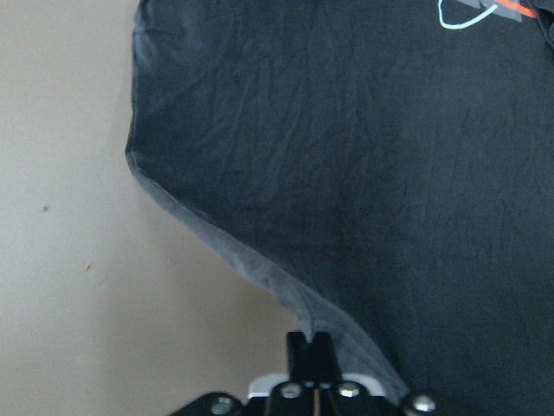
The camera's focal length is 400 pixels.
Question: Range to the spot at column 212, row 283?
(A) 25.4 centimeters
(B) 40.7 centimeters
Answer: (A)

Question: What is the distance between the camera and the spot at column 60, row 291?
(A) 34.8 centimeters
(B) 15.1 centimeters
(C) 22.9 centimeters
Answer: (C)

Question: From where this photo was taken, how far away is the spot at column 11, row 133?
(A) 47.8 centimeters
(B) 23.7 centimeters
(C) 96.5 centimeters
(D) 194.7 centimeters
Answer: (B)

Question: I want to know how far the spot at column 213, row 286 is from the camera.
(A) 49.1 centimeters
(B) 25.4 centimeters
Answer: (B)

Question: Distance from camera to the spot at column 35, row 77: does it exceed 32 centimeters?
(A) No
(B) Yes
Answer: (A)

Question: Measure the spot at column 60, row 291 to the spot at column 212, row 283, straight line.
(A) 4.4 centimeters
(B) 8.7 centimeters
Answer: (B)

